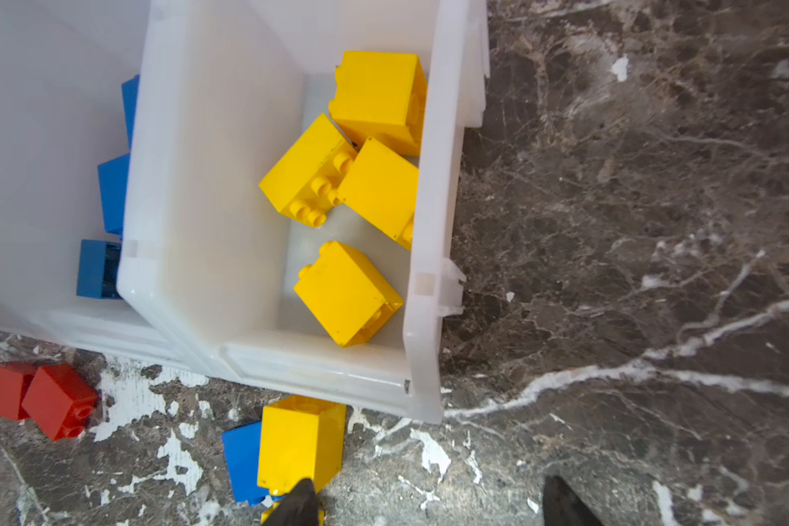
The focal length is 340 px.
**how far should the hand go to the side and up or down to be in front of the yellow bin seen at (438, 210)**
0.005 m right and 0.063 m up

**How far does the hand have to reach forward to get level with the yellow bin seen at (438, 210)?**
~0.048 m

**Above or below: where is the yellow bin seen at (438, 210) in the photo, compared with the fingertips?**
above

